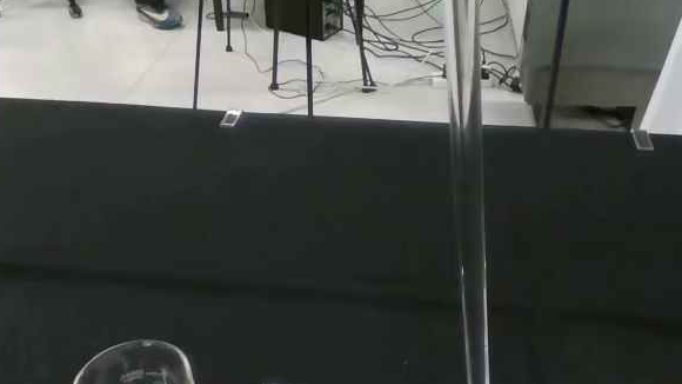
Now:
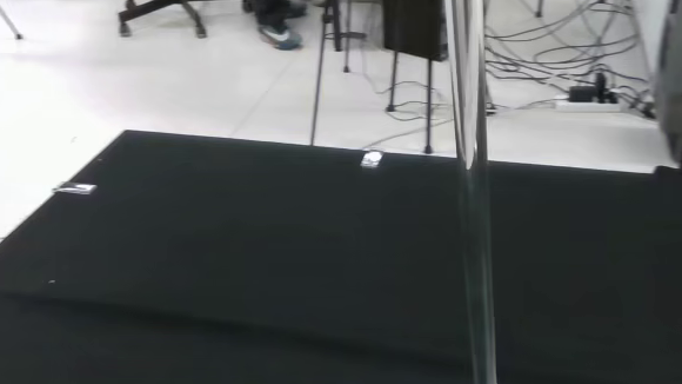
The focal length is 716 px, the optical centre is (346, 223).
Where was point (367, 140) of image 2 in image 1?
hidden
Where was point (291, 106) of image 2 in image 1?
[172, 86]
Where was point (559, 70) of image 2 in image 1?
[435, 48]
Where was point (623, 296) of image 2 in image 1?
[452, 229]
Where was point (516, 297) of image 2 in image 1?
[358, 235]
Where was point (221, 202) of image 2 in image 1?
[77, 161]
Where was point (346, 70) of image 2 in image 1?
[228, 49]
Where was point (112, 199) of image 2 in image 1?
out of view
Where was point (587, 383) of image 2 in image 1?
[415, 303]
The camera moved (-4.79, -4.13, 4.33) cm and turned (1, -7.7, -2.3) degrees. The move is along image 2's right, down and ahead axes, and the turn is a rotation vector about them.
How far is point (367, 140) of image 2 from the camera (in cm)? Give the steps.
In image 1: hidden, so can't triangulate
Estimated depth: about 235.5 cm
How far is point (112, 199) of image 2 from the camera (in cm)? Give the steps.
In image 1: out of view, so can't triangulate
Estimated depth: about 81.7 cm
